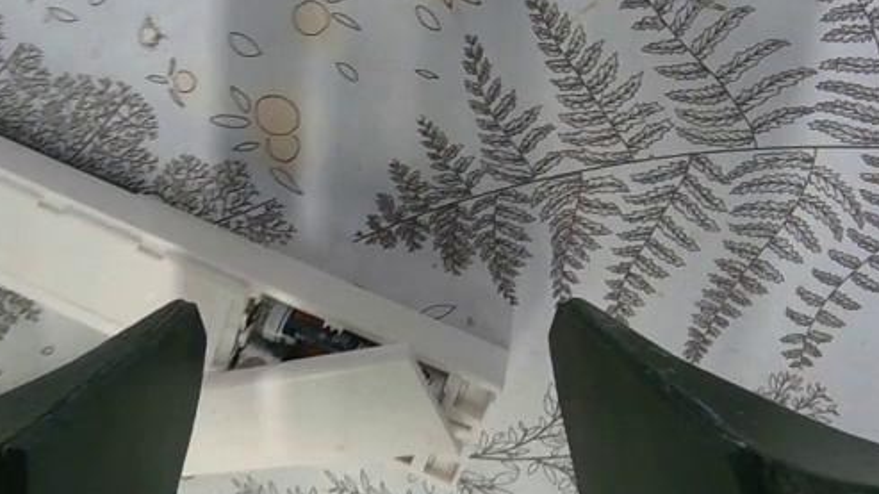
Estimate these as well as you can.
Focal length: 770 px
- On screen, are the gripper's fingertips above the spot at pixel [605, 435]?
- yes
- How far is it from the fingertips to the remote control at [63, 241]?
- 3.1 inches
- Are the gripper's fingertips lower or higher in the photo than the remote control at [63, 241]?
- lower
